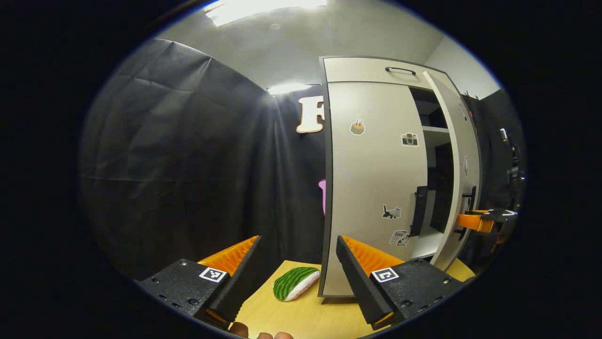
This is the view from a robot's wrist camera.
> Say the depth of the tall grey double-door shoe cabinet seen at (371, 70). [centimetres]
32.2 centimetres.
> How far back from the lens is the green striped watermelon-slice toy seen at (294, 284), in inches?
19.5 inches.
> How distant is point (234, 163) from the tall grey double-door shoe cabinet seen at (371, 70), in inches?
27.0 inches.
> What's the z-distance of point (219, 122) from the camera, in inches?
21.4 inches.
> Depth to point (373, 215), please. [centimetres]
31.9 centimetres.
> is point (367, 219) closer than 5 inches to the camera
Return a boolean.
False
